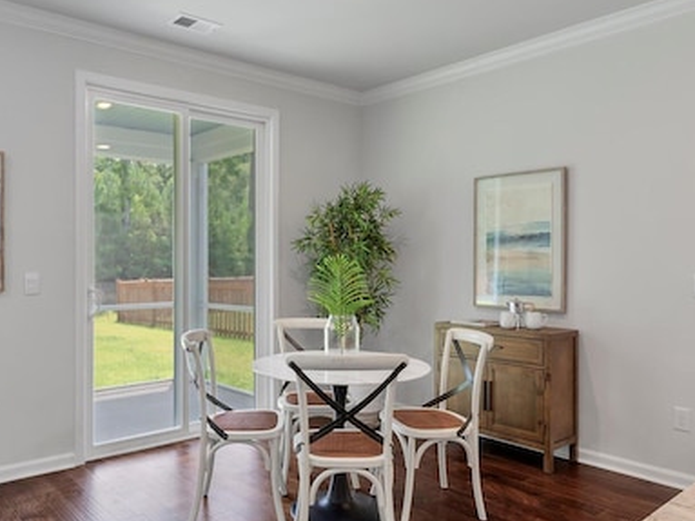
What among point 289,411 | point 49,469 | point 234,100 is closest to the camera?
point 289,411

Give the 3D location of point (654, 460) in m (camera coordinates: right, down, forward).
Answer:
(1.75, 1.15, 3.63)

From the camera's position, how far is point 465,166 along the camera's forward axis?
180 inches

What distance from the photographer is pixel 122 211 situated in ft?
12.9

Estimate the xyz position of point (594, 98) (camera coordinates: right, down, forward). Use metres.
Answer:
(1.51, -0.99, 3.89)

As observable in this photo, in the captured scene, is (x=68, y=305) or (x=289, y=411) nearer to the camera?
(x=289, y=411)

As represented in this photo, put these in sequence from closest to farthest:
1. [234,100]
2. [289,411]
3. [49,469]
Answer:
[289,411], [49,469], [234,100]

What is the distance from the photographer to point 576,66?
3975 millimetres

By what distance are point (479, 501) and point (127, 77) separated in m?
3.25

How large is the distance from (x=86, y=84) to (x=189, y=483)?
2.48m

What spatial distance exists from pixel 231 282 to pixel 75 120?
1.59 m

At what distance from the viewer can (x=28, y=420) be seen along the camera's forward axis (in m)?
3.43

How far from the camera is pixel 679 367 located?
140 inches

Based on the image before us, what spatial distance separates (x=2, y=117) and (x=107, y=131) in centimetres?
67

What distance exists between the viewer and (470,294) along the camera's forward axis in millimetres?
4513

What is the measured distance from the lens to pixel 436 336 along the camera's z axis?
419cm

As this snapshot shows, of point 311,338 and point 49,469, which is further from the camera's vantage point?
point 311,338

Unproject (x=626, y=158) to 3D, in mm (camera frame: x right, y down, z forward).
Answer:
(1647, -601, 3761)

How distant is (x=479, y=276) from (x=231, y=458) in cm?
212

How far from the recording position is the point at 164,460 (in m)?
3.77

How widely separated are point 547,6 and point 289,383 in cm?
258

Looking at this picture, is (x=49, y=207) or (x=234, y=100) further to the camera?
(x=234, y=100)

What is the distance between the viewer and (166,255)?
13.7 ft
